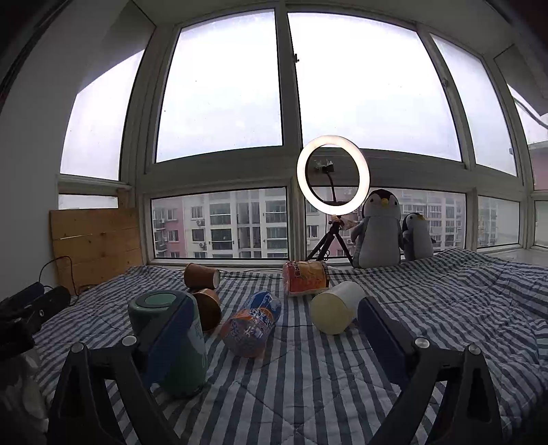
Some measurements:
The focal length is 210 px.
If I'm looking through this camera, how far away is the cream cup at pixel (334, 308)? ~31.7 centimeters.
Quick one: depth of pixel (245, 134)? ~78.5 centimeters.
What's the depth of pixel (232, 239) in this frame? ~88.5 centimeters.
Depth of pixel (160, 205) minus depth of the soda bottle at pixel (251, 323)? ~62.5 centimeters.
What is the depth value of the orange snack bag at pixel (304, 276)? ~47.5 centimeters.
At what distance from the camera does pixel (110, 176) appear? ~70.9 centimeters.
Work out how far pixel (287, 187) is from the camera's viewpoint. ~80.1 centimeters.
